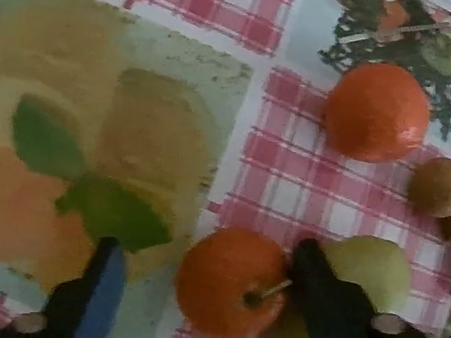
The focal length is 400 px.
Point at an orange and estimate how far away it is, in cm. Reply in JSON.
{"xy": [224, 272], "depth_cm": 11.0}
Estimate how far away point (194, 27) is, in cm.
15.1
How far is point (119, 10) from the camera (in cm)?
14.5
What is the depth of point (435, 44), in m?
0.18
